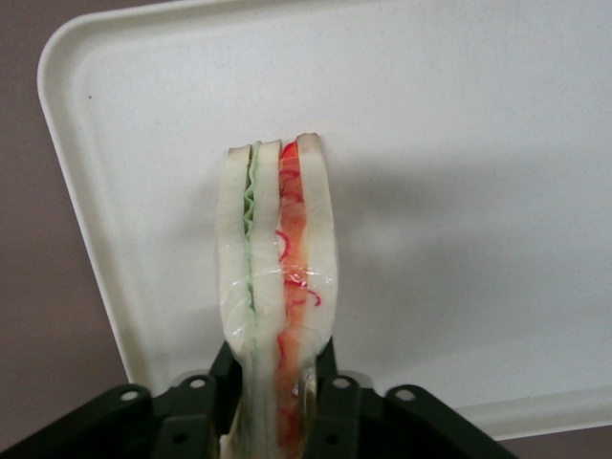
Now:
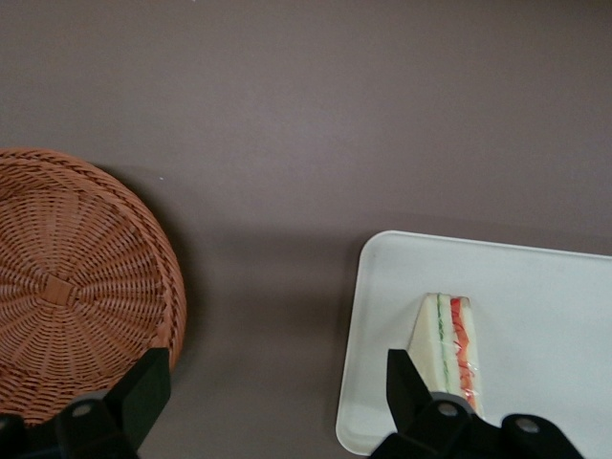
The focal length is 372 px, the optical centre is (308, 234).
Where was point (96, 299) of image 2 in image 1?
out of view
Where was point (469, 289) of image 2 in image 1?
[318, 115]
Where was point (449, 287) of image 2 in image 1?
[276, 122]
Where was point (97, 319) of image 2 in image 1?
out of view
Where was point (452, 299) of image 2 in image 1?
[285, 147]
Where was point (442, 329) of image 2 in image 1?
[250, 213]
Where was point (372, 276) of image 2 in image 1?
[105, 144]
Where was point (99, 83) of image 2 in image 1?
out of view
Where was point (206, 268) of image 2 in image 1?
out of view
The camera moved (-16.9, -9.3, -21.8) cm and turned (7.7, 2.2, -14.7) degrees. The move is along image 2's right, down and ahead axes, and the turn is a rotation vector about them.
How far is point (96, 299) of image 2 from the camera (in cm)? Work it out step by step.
Same point in image 1: out of view, so can't triangulate
Estimated depth: about 39.7 cm
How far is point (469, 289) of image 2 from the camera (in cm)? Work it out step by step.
Same point in image 1: (318, 115)
Lens distortion: small
Corrected for the turn = (318, 115) rotated by (-7.7, -2.2, 14.7) degrees = (326, 172)
Parallax in x = 326 - 469 = -143 px
Pixels from centre = 326 - 308 = 18 px
Depth = (focal length * move right - pixels from centre * move ahead) / parallax = (372 * (-16.9) - 18 * (-21.8)) / (-143) = (-6286.8 - (-392.4)) / (-143) = -5894.4 / (-143) = 41.2 cm
